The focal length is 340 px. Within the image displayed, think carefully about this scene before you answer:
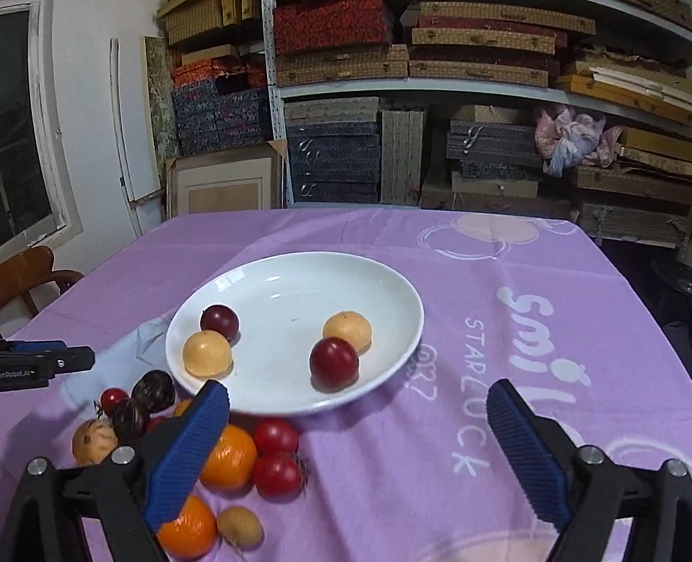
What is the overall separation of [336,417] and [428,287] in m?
0.22

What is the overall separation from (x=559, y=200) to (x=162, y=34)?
2046 mm

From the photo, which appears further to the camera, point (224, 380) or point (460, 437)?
point (224, 380)

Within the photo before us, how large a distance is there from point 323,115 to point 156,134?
0.87 meters

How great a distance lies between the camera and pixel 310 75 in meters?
1.19

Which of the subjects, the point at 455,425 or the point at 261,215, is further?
the point at 261,215

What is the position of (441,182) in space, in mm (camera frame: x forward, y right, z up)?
(1380, 402, 420)

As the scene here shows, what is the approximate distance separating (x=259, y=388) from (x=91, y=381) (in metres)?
0.20

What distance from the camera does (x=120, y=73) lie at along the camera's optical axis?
109.4 centimetres

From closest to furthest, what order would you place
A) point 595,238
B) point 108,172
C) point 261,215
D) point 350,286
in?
point 350,286, point 261,215, point 595,238, point 108,172

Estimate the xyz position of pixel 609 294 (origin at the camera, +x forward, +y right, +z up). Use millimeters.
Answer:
(372, 364, -16)

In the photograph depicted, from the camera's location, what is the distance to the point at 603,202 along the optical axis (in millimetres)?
1031

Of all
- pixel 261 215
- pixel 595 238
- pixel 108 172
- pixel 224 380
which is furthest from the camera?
pixel 108 172

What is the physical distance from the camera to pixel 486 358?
1.001 feet

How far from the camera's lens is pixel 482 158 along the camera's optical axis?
1.19 m

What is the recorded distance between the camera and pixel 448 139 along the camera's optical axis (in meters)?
1.21

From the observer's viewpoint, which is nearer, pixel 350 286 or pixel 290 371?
pixel 290 371

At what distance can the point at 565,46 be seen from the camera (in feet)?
2.94

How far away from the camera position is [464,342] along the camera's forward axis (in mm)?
327

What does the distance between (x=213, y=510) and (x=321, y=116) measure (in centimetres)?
140.2

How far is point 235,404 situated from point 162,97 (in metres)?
1.76

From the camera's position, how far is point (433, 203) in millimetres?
1334

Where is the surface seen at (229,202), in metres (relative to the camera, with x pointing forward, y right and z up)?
(1.443, -0.522, 0.353)
